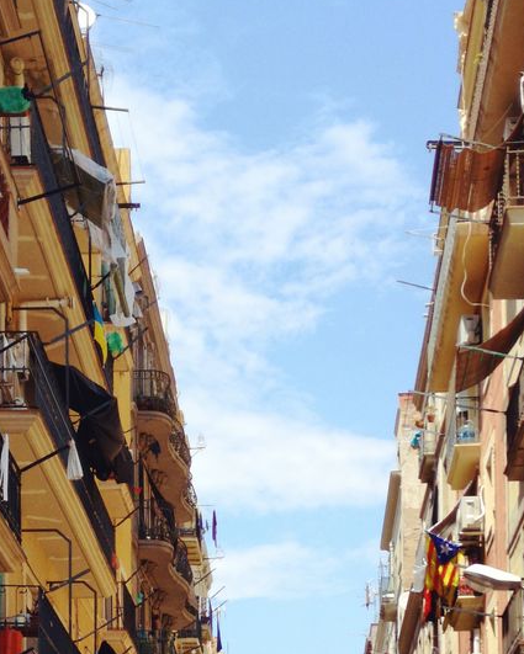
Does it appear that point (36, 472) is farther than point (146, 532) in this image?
No

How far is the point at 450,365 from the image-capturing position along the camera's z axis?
128 ft

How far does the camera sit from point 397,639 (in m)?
70.8

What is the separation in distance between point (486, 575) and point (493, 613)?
13502 millimetres

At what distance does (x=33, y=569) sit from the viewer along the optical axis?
2842cm

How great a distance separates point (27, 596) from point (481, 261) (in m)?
10.7

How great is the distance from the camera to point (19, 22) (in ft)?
77.1

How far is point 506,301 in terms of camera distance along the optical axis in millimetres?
32241

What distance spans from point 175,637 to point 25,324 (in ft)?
90.2

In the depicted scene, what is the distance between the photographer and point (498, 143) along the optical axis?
2769cm

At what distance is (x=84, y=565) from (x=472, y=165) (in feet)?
27.8

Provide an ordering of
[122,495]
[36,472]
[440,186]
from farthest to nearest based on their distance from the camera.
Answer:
[122,495]
[440,186]
[36,472]

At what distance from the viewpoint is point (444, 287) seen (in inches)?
1447

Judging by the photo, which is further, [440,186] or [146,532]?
[146,532]

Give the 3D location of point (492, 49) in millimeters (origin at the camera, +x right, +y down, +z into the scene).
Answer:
(2979, -3573, 26104)

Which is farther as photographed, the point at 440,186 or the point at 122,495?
the point at 122,495

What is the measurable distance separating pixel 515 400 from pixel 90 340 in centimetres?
760

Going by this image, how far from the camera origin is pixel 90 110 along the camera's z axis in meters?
33.3

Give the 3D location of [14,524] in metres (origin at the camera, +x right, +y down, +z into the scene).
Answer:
(-2.63, 2.09, 21.14)

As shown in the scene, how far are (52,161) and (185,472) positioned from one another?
2705 cm

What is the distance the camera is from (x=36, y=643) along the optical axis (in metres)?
23.0

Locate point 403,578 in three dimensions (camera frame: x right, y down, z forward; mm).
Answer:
(5103, 9043, 71565)

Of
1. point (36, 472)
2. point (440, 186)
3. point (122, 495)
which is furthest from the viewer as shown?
point (122, 495)
